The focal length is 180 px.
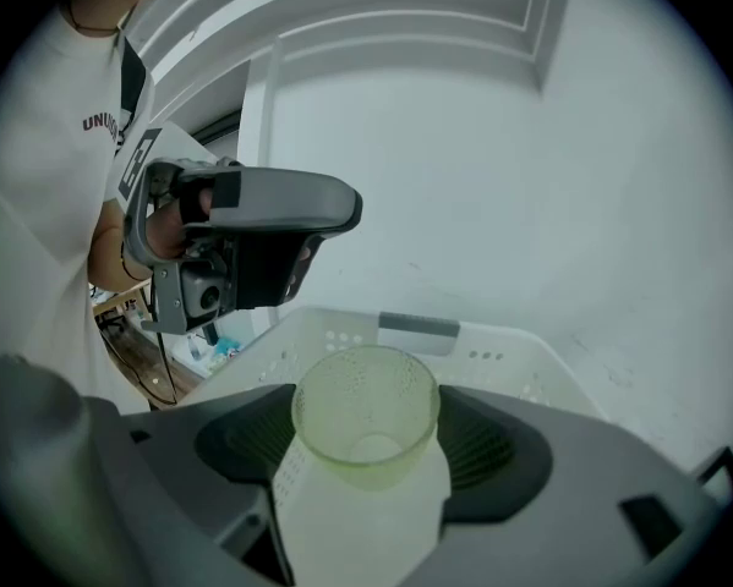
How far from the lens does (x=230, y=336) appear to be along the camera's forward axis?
3.653 ft

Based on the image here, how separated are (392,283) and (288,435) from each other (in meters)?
0.56

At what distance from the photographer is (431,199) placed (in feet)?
1.63

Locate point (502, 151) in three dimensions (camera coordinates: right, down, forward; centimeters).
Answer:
(40.4, -42.5, 39.6)

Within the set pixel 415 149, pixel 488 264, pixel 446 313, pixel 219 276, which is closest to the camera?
pixel 219 276

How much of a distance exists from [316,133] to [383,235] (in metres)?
0.41

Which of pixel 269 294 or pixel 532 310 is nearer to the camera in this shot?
pixel 269 294

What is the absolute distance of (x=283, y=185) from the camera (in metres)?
0.07

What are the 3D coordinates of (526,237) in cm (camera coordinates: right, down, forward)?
(50.3, -17.6, 46.3)

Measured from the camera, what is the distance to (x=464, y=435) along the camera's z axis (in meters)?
0.06

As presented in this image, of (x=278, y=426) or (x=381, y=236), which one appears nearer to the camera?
(x=278, y=426)

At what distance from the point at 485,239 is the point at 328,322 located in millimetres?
538

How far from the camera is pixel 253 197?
6.7 centimetres

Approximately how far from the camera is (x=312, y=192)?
76mm

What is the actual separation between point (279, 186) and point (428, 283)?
0.56m

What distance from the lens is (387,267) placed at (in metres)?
0.59

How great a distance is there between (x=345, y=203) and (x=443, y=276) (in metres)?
0.54

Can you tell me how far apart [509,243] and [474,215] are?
0.481 ft

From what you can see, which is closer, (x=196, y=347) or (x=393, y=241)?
(x=393, y=241)

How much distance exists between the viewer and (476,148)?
41.3 centimetres

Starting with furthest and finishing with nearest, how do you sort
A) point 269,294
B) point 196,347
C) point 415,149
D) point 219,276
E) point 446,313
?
1. point 196,347
2. point 446,313
3. point 415,149
4. point 269,294
5. point 219,276

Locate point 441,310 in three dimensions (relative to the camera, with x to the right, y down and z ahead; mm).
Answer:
(254, 56, 603)

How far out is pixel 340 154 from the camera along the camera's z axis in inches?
19.52
